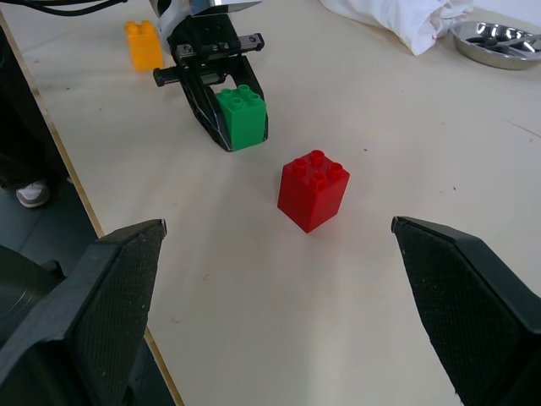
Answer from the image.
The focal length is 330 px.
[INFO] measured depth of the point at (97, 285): 6.3 centimetres
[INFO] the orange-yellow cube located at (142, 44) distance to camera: 34.5 centimetres
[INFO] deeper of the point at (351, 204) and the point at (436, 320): the point at (351, 204)
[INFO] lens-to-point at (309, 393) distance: 15.3 centimetres
